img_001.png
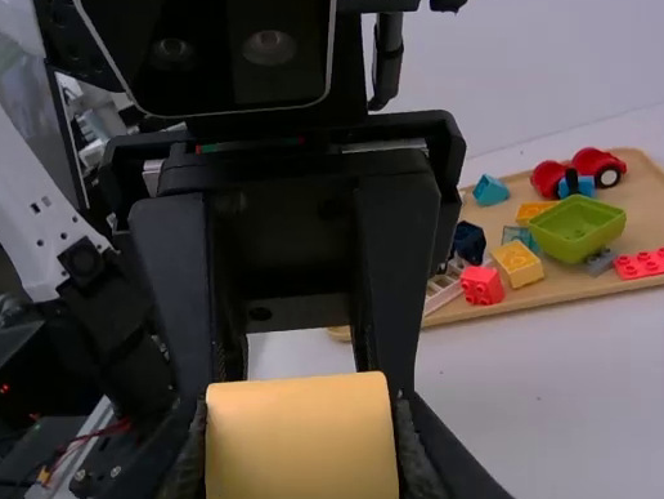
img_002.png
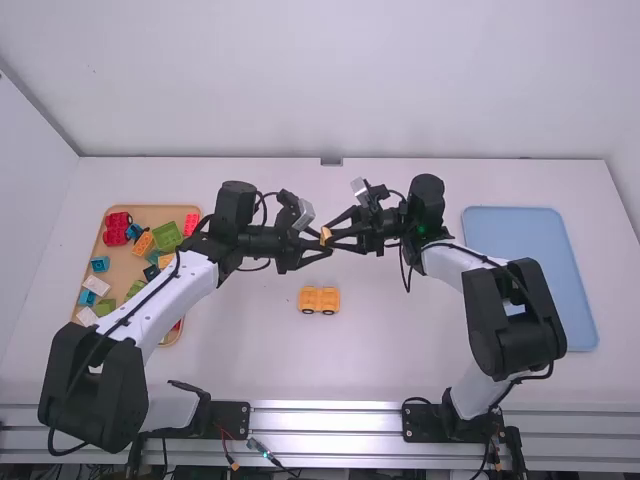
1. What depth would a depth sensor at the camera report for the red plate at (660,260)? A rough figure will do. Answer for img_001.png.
46 cm.
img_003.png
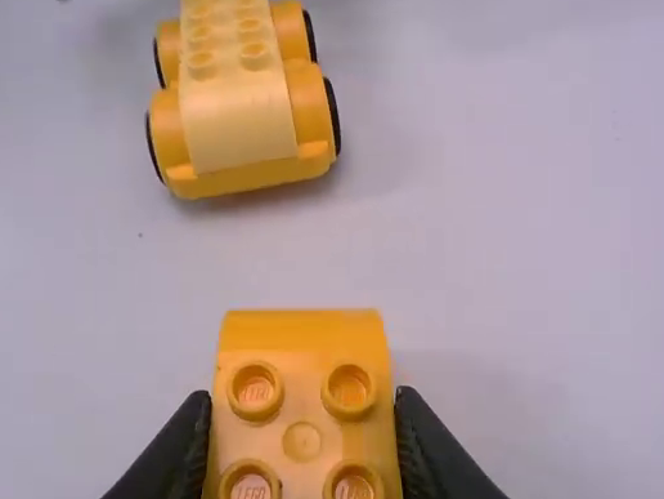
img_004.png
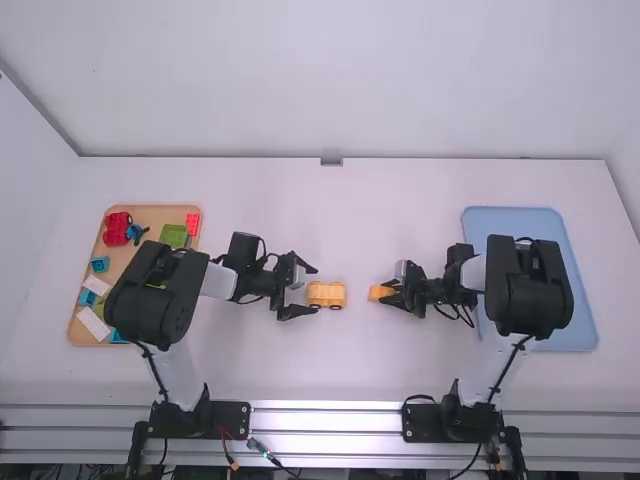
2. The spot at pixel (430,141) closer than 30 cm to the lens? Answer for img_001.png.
Yes.
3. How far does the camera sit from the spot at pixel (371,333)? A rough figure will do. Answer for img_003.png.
10 cm.
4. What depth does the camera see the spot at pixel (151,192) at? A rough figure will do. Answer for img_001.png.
14 cm.
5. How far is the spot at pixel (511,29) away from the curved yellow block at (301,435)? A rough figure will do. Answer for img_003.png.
20 cm.
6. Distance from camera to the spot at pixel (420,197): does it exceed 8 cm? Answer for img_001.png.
Yes.
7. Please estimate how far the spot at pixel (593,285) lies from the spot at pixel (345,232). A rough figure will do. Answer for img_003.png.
7 cm.
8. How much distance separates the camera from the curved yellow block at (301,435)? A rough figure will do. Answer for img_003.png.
9 cm.
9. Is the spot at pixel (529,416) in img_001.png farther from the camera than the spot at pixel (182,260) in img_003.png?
Yes.
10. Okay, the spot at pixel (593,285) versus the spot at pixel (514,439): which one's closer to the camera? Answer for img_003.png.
The spot at pixel (514,439).
